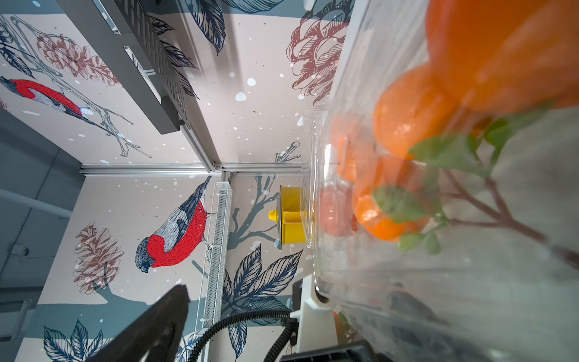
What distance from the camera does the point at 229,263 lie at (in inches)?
29.72

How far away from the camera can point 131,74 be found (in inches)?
12.42

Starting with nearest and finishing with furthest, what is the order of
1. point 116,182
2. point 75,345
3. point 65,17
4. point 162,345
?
1. point 162,345
2. point 65,17
3. point 75,345
4. point 116,182

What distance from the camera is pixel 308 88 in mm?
554

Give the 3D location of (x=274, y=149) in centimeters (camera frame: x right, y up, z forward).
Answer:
(-5.2, 10.7, 80.1)

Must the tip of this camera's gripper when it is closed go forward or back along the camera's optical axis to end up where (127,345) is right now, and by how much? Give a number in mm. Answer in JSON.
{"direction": "back", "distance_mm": 33}

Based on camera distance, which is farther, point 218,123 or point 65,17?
point 218,123

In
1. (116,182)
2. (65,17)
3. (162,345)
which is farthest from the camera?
(116,182)

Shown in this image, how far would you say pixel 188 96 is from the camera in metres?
0.578

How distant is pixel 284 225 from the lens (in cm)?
54.3

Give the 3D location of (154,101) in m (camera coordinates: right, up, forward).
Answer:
(-0.242, 0.130, 0.368)

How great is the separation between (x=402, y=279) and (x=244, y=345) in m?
0.707

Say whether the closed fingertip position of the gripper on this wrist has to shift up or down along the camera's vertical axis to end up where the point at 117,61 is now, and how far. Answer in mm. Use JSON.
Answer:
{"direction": "up", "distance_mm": 210}

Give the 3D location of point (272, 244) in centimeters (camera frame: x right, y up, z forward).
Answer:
(-5.9, -23.8, 78.8)

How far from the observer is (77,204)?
804 millimetres

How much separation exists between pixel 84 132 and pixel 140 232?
0.372m

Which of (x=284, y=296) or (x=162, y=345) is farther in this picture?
(x=284, y=296)

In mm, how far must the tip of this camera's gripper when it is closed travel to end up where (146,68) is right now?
376

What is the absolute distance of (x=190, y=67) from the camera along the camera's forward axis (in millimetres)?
500

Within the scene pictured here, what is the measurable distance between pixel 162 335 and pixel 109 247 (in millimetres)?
932

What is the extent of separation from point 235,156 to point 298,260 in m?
0.458

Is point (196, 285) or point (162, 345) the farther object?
point (196, 285)

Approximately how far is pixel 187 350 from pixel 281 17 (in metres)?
0.899

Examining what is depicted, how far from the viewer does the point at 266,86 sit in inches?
21.69

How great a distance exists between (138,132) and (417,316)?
2.817ft

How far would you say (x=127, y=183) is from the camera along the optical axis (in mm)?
848

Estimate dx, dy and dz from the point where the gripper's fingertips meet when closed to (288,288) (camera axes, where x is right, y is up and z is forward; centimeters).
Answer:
(0.2, -31.8, 63.5)
